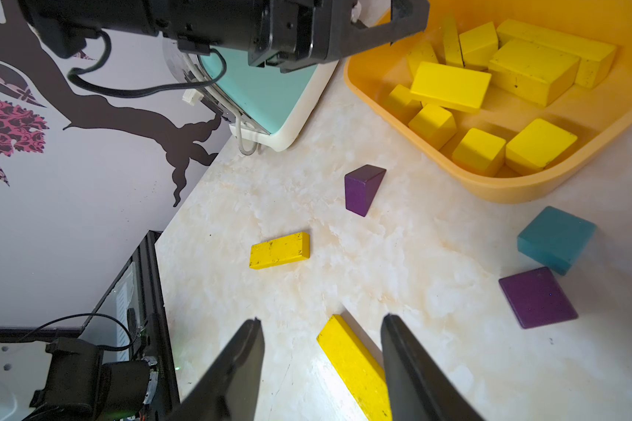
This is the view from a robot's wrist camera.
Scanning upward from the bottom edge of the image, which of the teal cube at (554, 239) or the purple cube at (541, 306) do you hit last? the teal cube
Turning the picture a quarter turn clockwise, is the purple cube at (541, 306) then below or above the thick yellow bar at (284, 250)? below
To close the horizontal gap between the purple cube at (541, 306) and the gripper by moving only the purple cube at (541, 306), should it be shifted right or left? left
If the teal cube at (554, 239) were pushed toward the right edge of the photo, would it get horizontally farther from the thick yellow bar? yes
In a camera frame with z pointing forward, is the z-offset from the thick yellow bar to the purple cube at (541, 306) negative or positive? negative
